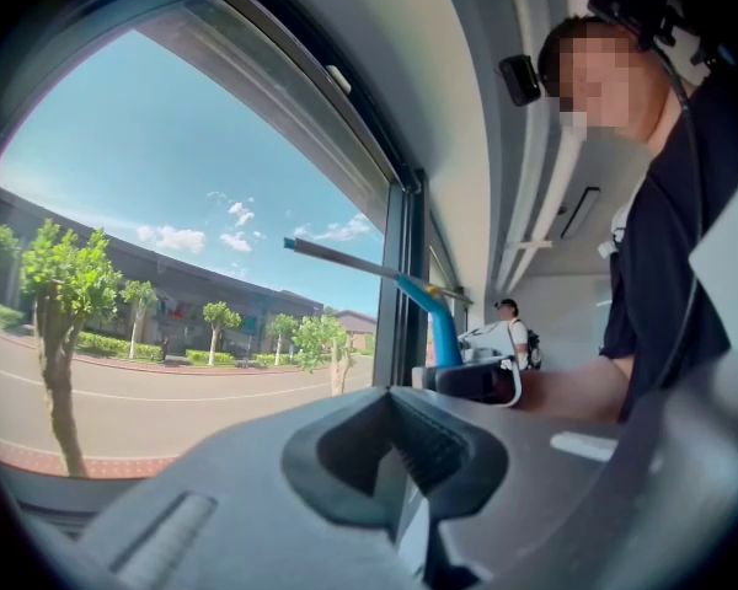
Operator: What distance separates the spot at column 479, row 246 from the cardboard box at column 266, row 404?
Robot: This image doesn't seem to have a cardboard box in it.
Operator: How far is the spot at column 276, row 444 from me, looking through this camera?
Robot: Close to 4.9 centimetres.
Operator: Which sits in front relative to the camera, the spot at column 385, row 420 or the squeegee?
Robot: The spot at column 385, row 420 is closest.
